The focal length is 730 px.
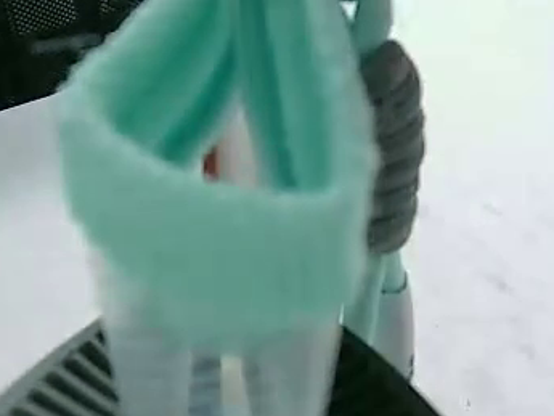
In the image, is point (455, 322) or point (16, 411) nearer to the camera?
point (16, 411)

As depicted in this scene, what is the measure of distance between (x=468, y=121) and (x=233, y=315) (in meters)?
0.291

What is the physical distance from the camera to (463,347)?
284 mm

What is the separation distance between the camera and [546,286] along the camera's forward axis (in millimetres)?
306

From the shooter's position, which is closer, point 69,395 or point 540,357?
point 69,395

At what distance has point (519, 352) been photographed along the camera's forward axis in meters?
0.283

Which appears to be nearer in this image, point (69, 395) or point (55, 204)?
point (69, 395)

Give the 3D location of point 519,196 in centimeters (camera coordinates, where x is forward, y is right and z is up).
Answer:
(34.3, 11.0, 0.6)

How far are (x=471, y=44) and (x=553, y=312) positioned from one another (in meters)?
0.193

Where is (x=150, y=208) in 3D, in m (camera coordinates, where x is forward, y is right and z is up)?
(0.113, -0.020, 0.000)

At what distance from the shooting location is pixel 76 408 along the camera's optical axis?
134 millimetres

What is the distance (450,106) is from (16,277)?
23.4 cm

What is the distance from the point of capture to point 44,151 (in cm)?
36.6

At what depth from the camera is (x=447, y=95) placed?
39.7cm

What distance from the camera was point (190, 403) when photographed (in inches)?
5.15

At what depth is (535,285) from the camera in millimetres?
306

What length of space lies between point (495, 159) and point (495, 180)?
0.015 m
